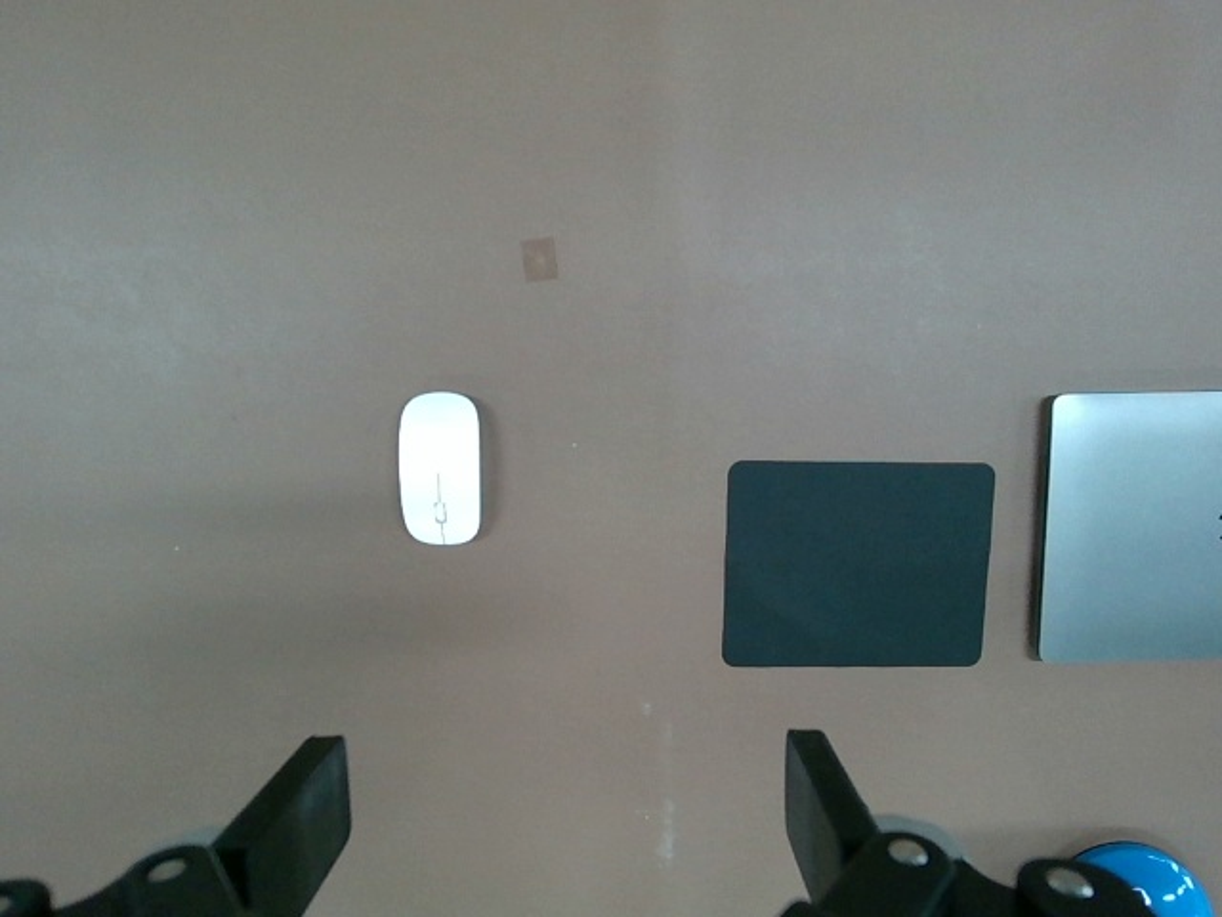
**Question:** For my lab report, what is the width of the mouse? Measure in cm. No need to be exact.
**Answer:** about 6 cm

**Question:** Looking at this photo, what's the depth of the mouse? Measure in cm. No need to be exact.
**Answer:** about 53 cm

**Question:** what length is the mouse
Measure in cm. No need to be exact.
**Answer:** about 11 cm

